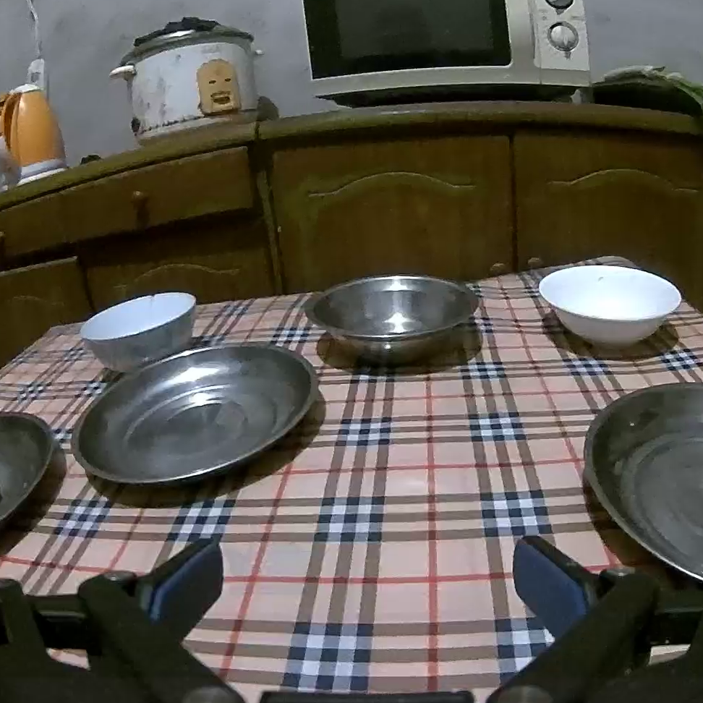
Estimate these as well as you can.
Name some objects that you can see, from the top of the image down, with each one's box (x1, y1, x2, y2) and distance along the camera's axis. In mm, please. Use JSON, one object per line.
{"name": "white rice cooker", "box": [111, 17, 257, 145], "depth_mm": 813}
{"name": "wooden cabinet", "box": [270, 136, 513, 291], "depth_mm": 765}
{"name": "wooden cabinet", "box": [84, 218, 273, 310], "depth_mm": 848}
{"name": "white bowl", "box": [539, 265, 682, 346], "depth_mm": 543}
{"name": "stainless steel bowl", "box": [304, 275, 479, 364], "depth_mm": 567}
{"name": "white bowl", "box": [80, 292, 196, 372], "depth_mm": 469}
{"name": "round metal plate", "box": [72, 345, 318, 485], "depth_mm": 461}

